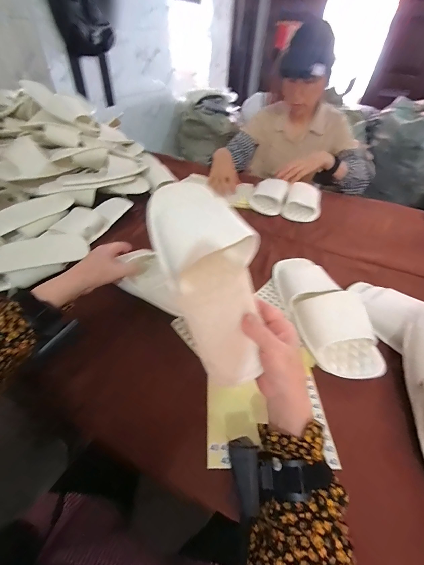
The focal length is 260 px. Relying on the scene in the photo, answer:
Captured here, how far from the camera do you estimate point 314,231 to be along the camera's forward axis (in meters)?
0.762

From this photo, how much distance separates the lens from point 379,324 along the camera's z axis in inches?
19.08

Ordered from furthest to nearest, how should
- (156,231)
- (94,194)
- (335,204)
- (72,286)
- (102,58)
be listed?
(102,58)
(335,204)
(94,194)
(72,286)
(156,231)

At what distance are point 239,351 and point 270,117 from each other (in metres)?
1.049

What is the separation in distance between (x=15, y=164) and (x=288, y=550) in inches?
39.10

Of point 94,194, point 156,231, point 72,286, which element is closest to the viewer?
point 156,231

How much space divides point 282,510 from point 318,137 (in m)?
1.167

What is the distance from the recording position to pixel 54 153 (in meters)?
0.768

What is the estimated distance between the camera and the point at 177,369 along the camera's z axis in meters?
0.620

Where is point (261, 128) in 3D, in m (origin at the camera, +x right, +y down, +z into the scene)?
(0.201, -0.627, 1.056)

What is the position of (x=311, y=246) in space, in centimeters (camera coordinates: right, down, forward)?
(27.0, -9.7, 70.4)

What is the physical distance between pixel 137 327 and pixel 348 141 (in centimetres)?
100.5

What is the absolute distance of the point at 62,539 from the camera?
422 millimetres

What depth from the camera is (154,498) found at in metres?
0.567

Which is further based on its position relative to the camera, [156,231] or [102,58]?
[102,58]

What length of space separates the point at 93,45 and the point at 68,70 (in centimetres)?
23.3

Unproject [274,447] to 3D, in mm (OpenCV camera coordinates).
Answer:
(67, 178, 278)

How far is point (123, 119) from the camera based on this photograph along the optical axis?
2.434 meters

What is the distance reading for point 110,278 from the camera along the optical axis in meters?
0.426

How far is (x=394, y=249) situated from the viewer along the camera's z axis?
71.3cm

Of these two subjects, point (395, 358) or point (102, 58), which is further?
point (102, 58)

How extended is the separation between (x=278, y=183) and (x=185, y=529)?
36.43 inches

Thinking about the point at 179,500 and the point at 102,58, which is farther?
the point at 102,58
